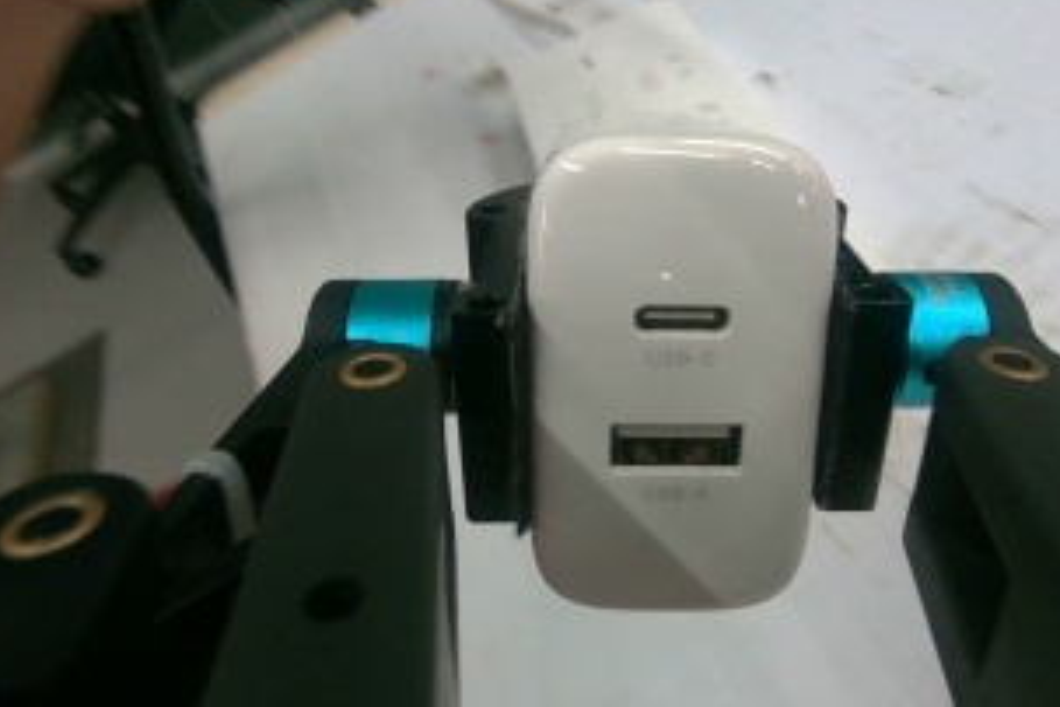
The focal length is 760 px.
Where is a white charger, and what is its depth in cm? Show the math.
Position in the image: (683, 225)
Edge pixels: (530, 315), (827, 301)
Size in pixels = √((827 − 530)² + (315 − 301)²) = 297 px
Physical size ≈ 3.4 cm
Depth = focal length × physical size ÷ size in pixels = 760 × 3.4 ÷ 297 = 8.7 cm
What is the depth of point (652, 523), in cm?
9.2
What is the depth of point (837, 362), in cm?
8.8
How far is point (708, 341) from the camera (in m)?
0.087
